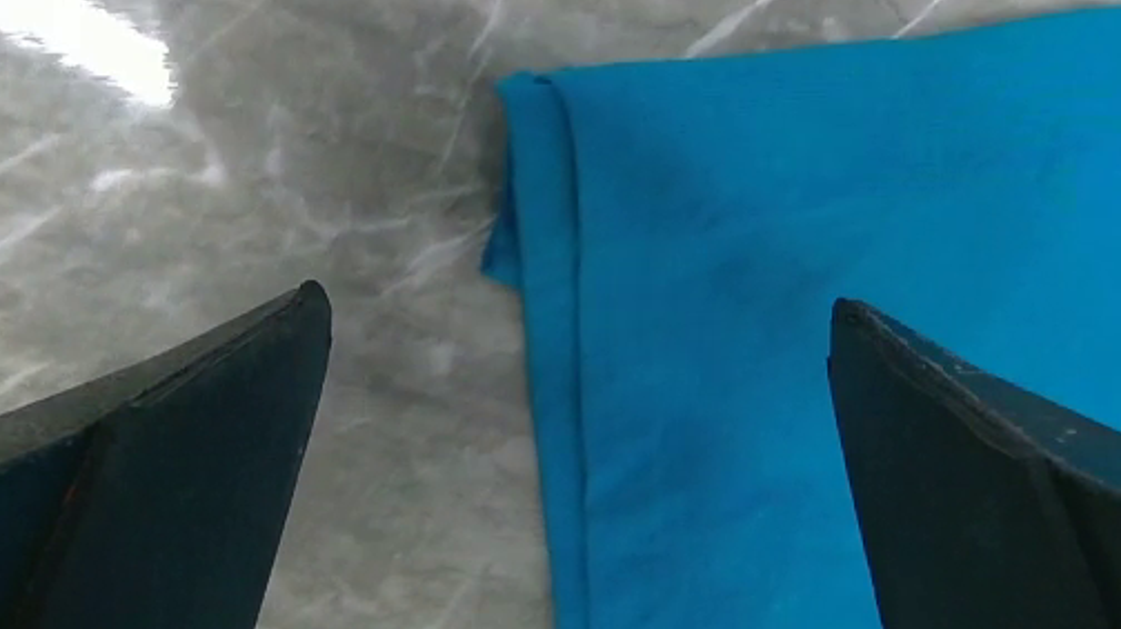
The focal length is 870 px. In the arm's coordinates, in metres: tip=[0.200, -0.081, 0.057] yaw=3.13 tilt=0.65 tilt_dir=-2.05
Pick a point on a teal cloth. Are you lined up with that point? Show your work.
Teal cloth: at (1082, 194)
Spot straight below the gripper: (514, 225)
Error right in the image ≈ 0.156 m
Error up in the image ≈ -0.004 m
Image right, in the arm's axes = (cos(yaw), sin(yaw)) = (cos(3.13), sin(3.13)) = (-1.000, 0.012)
Image up, in the arm's axes = (-sin(yaw), cos(yaw)) = (-0.012, -1.000)
Move = error right × image right + error up × image up = 0.156 × (-1.000, 0.012) + (-0.004) × (-0.012, -1.000) = (-0.156, 0.006) m
Goal = tip + move = (0.200, -0.081) + (-0.156, 0.006) = (0.044, -0.075) m
Distance to move = √((-0.156)² + 0.006²) = 0.156 m
Lined up (within 0.02 m)? 0.156 ≥ 0.02, so no
